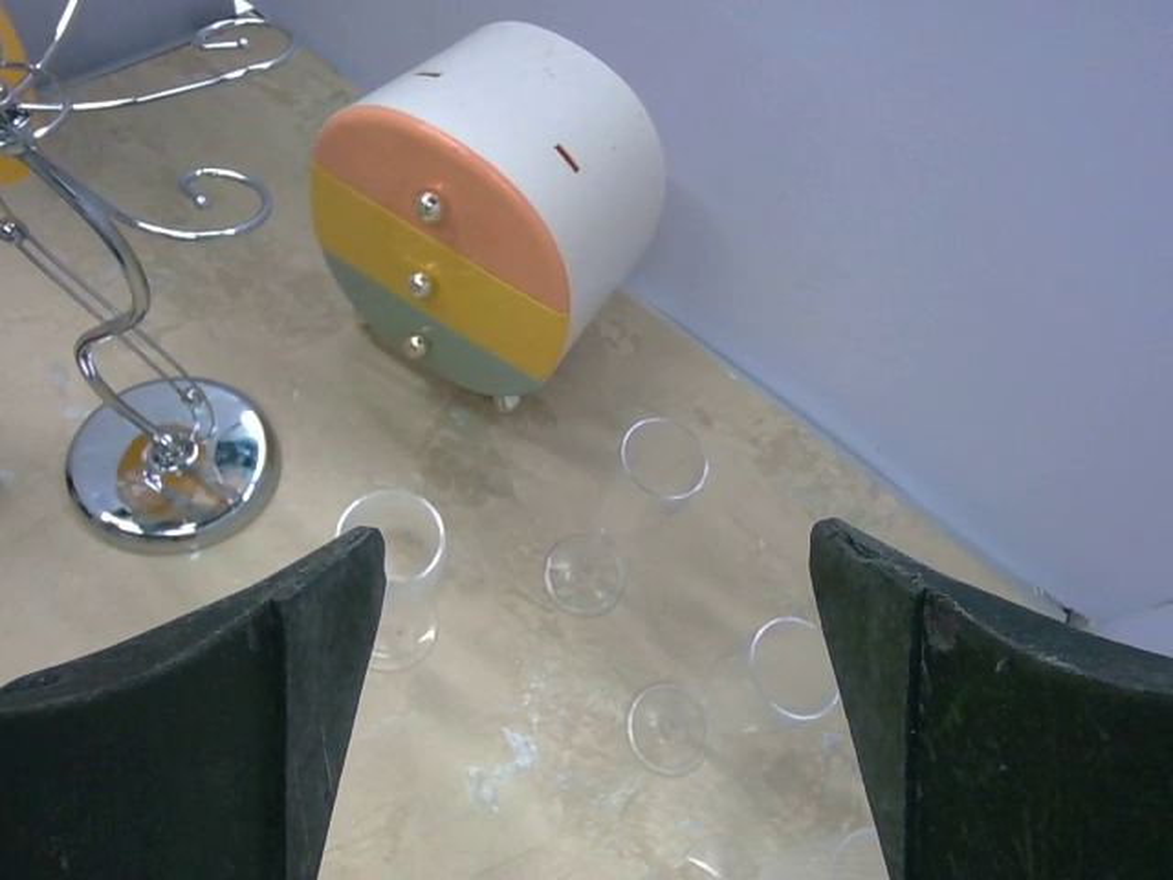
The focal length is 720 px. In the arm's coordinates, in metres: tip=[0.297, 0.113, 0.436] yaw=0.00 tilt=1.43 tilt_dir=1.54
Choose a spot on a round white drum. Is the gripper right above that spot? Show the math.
Round white drum: at (495, 202)
Spot straight below the gripper: (451, 769)
Offset right in the image ≈ -0.020 m, ignoring height (the point only appears right of the landing spot because of the viewpoint)
Offset up in the image ≈ 0.307 m
Image right, in the arm's axes = (cos(yaw), sin(yaw)) = (cos(0.00), sin(0.00)) = (1.000, 0.000)
Image up, in the arm's axes = (-sin(yaw), cos(yaw)) = (0.000, 1.000)
Move = offset right · image right + offset up · image up = -0.020 · (1.000, 0.000) + 0.307 · (0.000, 1.000) = (-0.020, 0.307) m
Goal = tip + move = (0.297, 0.113) + (-0.020, 0.307) = (0.277, 0.420) m
Length of the move = √((-0.020)² + 0.307²) = 0.308 m
Lined up (within 0.02 m)? 0.308 ≥ 0.02, so no
